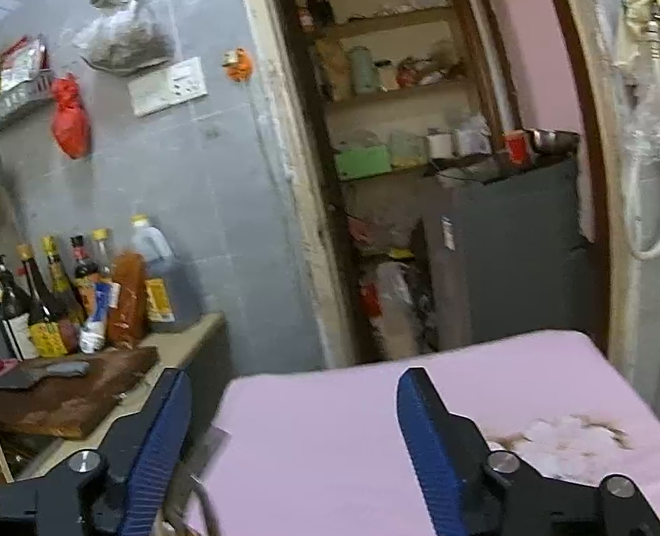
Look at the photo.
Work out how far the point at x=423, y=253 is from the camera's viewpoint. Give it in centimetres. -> Roughly 182.4 centimetres.
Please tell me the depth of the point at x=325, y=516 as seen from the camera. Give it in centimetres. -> 33.5 centimetres.
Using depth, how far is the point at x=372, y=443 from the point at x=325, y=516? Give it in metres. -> Approximately 0.107 metres.
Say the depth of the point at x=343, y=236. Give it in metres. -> It's about 1.703 metres away.
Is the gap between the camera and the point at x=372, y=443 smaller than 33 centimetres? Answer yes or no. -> No
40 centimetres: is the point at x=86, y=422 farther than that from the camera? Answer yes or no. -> Yes
